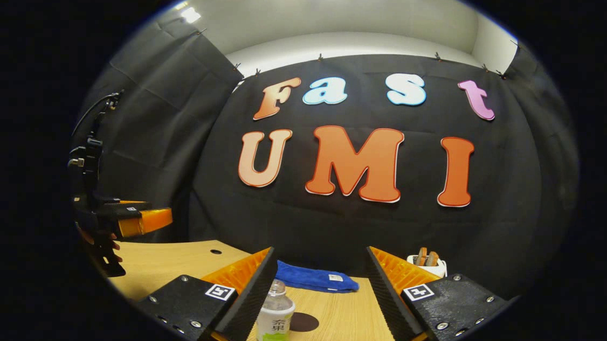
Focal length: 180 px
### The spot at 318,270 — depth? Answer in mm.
About 631 millimetres

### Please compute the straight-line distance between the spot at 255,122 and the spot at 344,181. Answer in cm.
About 65.0 centimetres

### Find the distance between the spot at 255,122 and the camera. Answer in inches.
About 37.3 inches

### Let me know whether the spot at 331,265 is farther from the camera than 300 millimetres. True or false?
True

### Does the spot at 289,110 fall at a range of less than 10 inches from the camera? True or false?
False

